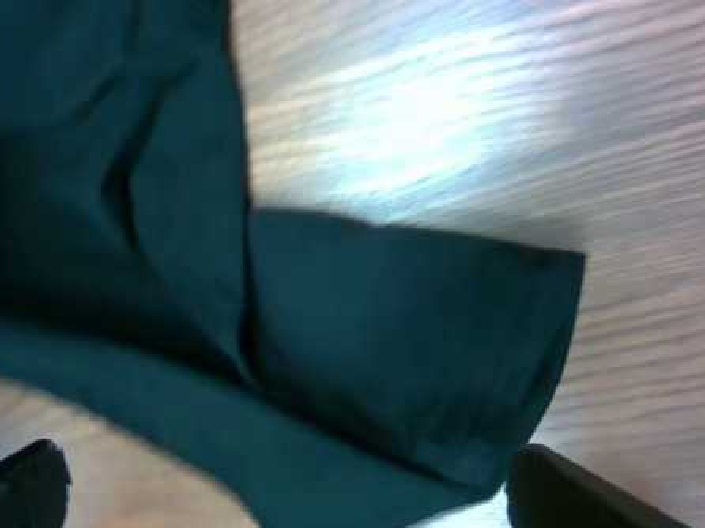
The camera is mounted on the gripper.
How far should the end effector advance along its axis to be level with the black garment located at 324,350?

0.218 m more.

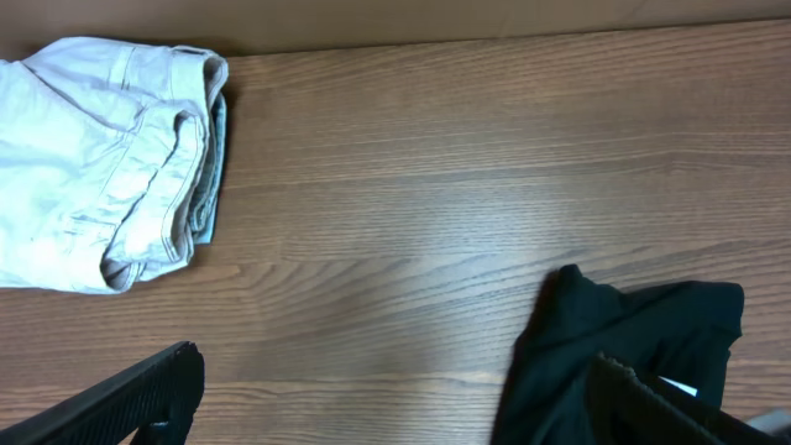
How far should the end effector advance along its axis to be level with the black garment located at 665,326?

0.233 m more.

